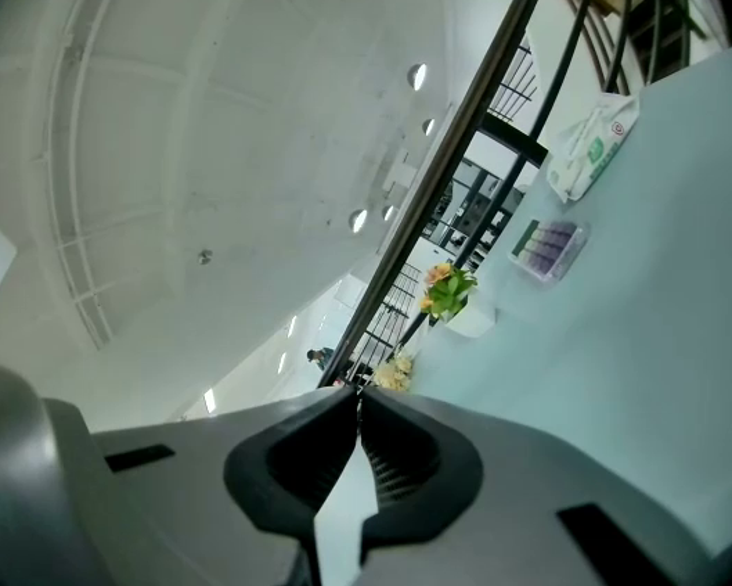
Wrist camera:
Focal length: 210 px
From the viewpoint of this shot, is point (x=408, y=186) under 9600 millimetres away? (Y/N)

Y

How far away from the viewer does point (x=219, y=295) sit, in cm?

About 265.7 centimetres.

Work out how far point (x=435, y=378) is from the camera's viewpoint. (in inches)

Its depth is about 16.9 inches.

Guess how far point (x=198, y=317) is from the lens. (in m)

The camera is 2.298 metres from point (x=198, y=317).

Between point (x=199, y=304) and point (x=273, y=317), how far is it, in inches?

Around 47.4 inches, point to point.

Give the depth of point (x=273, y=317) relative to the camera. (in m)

That's 3.330 metres.

